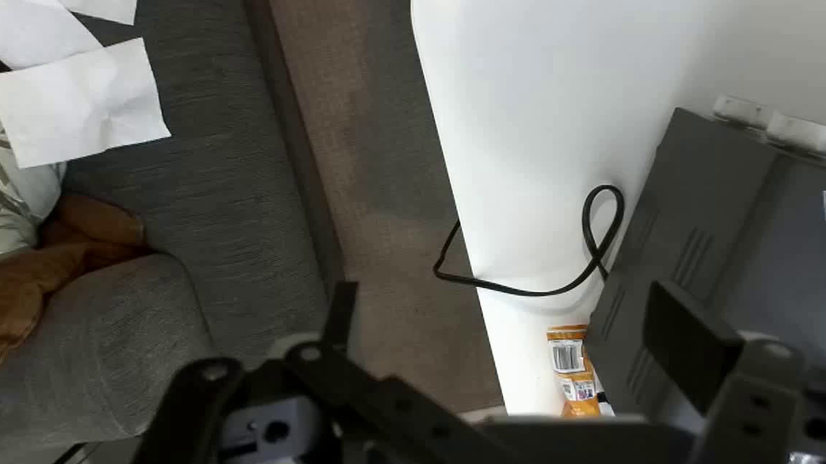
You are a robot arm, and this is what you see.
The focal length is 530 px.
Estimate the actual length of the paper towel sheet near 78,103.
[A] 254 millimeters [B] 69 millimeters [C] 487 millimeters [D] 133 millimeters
A
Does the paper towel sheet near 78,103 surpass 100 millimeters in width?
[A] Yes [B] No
A
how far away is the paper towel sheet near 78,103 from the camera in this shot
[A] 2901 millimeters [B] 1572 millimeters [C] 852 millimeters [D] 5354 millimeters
C
